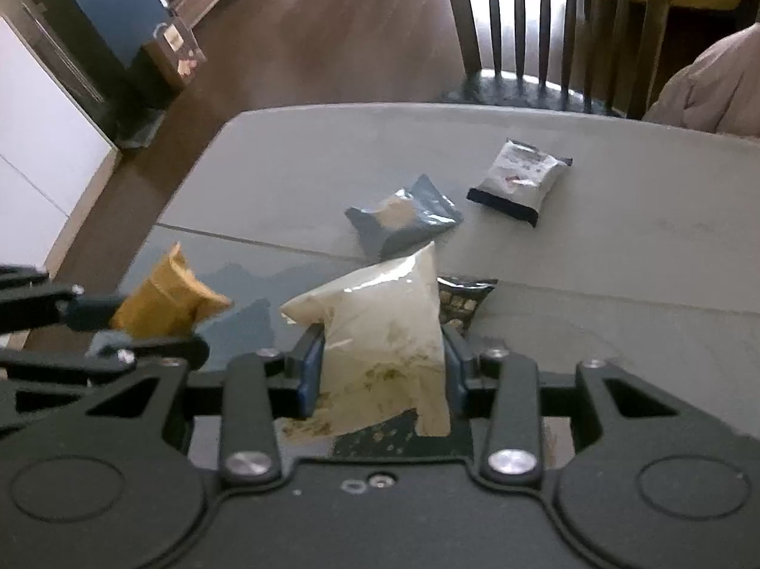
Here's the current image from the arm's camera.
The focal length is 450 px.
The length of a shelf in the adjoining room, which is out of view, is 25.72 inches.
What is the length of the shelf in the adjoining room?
The shelf in the adjoining room is 25.72 inches long.

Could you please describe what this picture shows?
The picture shows dark gripper fingers around a cream-coloured packet, with several other small packets nearby, a pale table beneath and a dark chair beyond it.

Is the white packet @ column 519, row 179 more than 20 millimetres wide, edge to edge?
yes

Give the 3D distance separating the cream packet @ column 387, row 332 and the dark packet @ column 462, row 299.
approx. 193 millimetres

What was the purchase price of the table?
The price of the table cannot be determined from the photo.

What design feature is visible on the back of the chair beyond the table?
The back of the chair has a row of upright slats with gaps between them.

